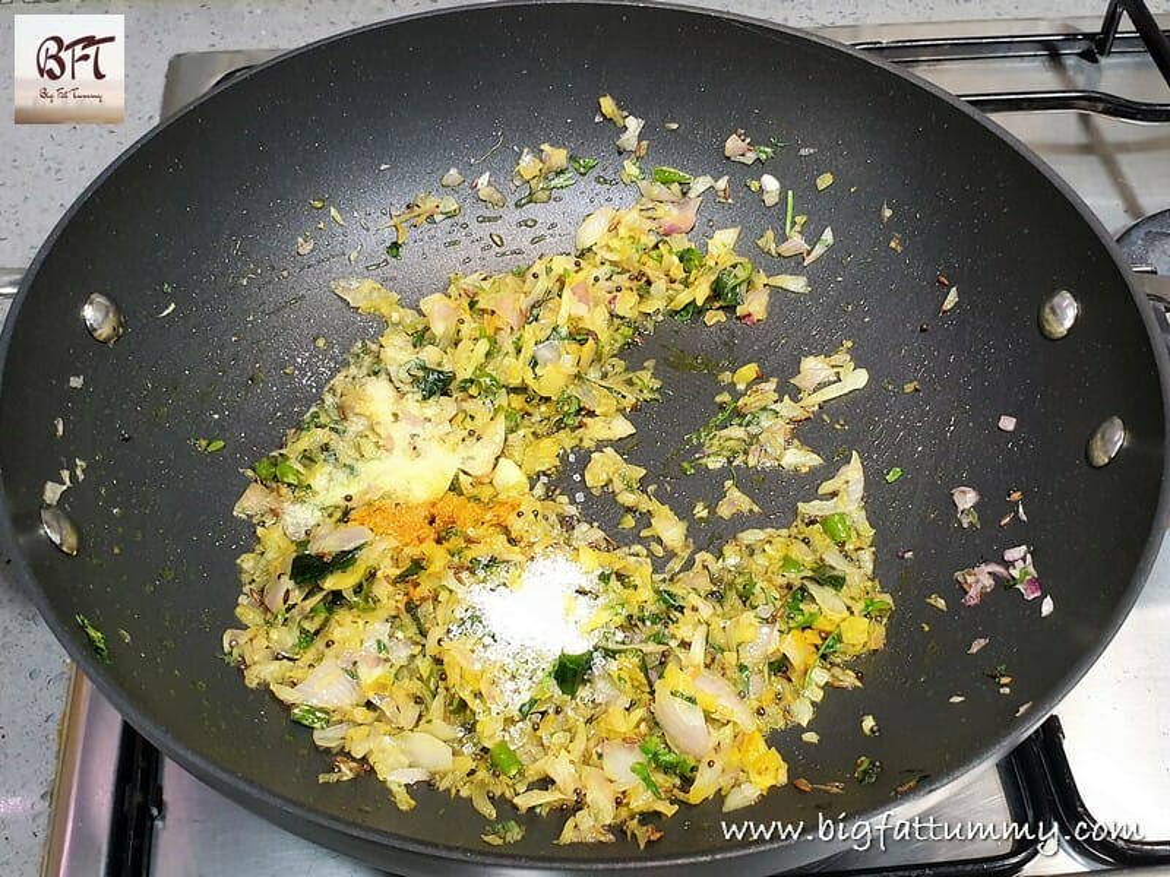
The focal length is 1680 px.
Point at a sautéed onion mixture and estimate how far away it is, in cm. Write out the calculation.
Position in the image: (534, 588)
Endpoints: (242, 576), (867, 524)
Apparent size = sqrt((867 - 242)^2 + (576 - 524)^2) = 627 px
Real size ≈ 16.0 cm
Depth = focal length * real size / apparent size = 1680 * 16.0 / 627 = 42.9 cm
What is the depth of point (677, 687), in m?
0.40
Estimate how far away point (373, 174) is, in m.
0.48
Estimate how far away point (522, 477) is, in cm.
44.7
